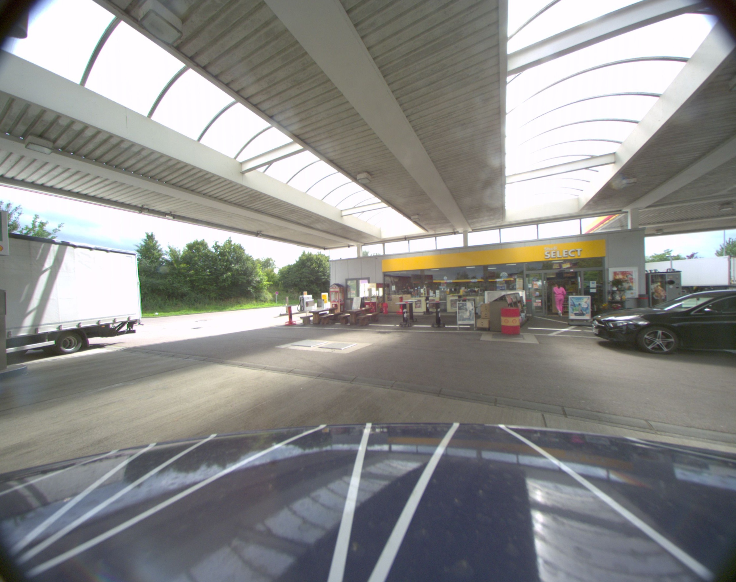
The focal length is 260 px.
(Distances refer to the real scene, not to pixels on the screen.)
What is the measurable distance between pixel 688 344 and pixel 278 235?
51.3 ft

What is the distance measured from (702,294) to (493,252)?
96.5 feet

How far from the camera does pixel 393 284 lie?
64.5ft

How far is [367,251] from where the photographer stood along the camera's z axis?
65953 mm

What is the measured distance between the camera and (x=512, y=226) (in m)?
14.2

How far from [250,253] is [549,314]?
33124 mm

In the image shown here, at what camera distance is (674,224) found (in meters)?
14.4

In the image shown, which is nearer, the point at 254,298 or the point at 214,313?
the point at 214,313

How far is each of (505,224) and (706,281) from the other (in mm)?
30636

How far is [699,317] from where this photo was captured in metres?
5.64

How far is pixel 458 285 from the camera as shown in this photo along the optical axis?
2533 centimetres

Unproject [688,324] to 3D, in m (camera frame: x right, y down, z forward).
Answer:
(6.99, 0.68, 5.66)

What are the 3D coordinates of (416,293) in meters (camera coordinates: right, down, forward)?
(3.08, -0.04, 16.71)

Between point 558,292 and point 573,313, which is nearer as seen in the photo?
point 573,313

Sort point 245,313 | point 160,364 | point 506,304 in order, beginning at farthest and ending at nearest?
point 245,313
point 506,304
point 160,364

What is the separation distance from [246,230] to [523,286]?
48.7ft

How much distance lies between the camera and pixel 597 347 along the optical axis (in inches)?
288

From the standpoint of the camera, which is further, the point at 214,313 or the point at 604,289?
the point at 214,313

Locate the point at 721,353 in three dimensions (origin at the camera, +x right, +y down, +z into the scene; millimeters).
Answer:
(7504, 1277, 5508)

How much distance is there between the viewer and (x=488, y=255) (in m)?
14.3

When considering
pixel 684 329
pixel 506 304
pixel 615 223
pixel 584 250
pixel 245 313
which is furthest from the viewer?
pixel 245 313

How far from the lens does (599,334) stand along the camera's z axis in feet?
22.7

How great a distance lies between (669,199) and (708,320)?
7.95 m
